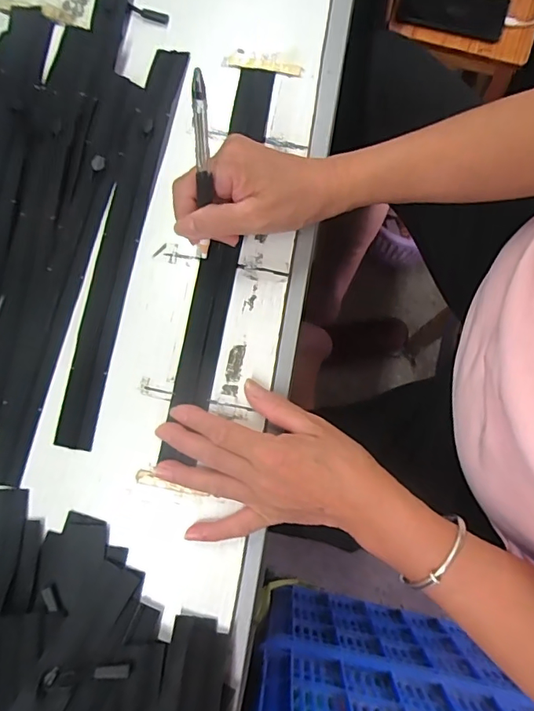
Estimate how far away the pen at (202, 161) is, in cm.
32.9
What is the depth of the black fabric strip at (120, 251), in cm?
40.6
